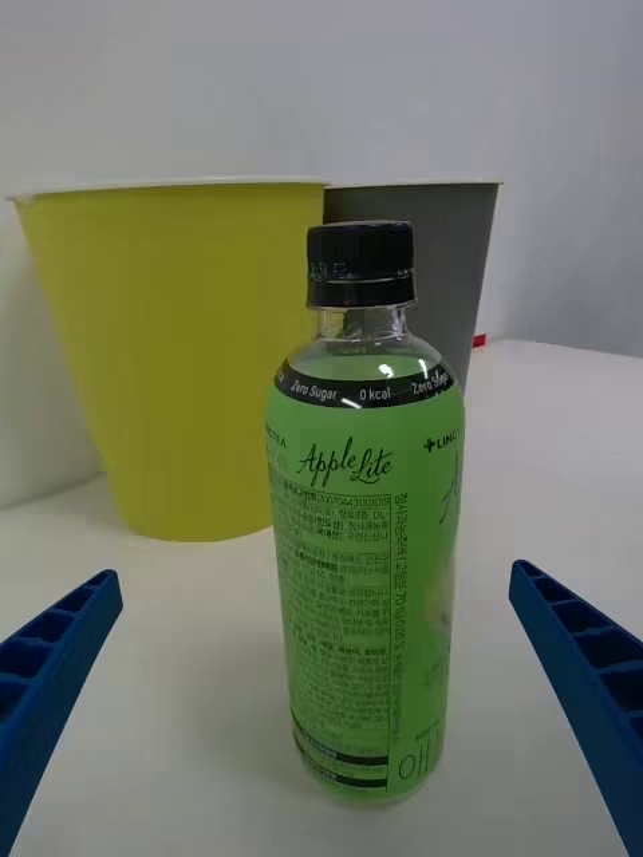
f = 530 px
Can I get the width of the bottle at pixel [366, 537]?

The width across the bottle at pixel [366, 537] works out to 5.9 cm.

